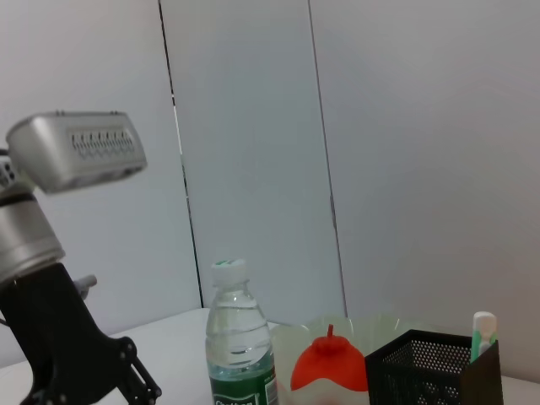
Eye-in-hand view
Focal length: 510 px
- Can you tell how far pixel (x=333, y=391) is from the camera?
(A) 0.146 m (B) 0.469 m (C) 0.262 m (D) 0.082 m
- (B) 0.469 m
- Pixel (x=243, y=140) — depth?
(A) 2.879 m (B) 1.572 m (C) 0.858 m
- (C) 0.858 m
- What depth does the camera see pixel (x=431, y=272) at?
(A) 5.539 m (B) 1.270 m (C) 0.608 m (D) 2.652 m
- (C) 0.608 m
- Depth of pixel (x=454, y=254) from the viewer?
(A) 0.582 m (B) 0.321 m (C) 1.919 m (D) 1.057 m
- (A) 0.582 m
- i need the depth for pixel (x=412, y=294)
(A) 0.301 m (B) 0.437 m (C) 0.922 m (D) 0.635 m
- (D) 0.635 m
